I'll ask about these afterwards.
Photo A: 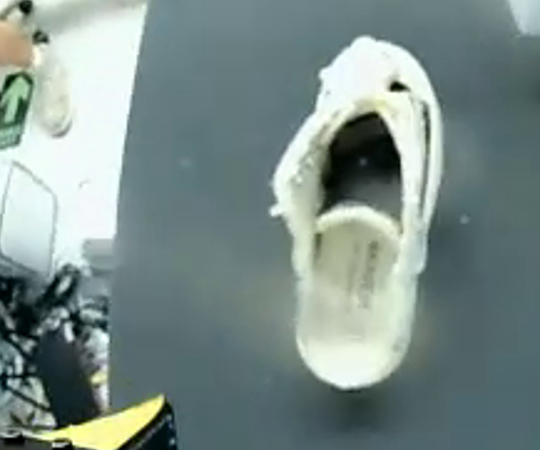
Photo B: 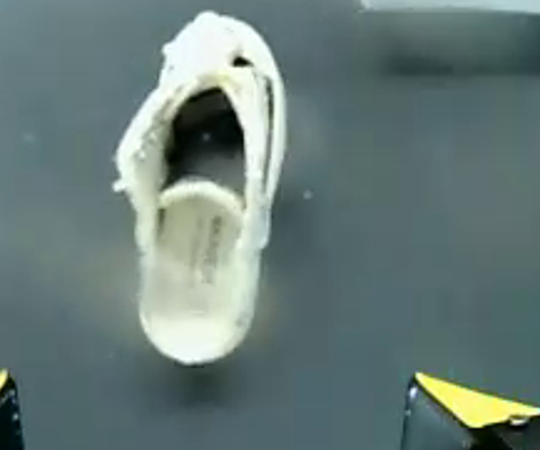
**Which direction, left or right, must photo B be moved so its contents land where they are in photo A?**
Right.

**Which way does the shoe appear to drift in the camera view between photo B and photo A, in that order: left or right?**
Right.

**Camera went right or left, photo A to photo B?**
Right.

